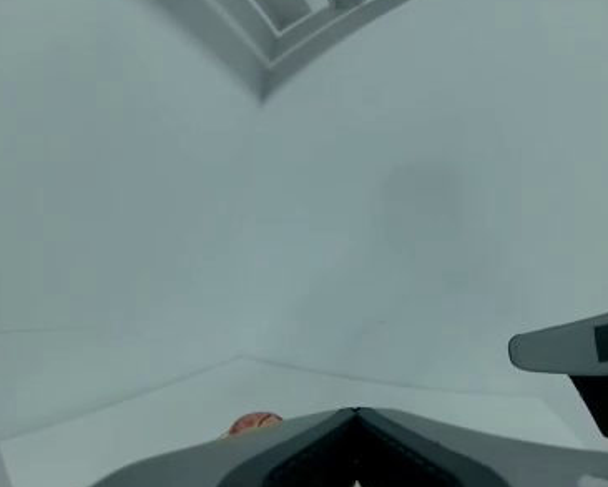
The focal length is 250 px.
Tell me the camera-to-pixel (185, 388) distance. About 490 mm
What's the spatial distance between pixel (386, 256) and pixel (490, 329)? About 302 mm
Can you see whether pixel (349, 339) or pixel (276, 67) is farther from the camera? Pixel (276, 67)
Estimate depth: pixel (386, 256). About 572 mm
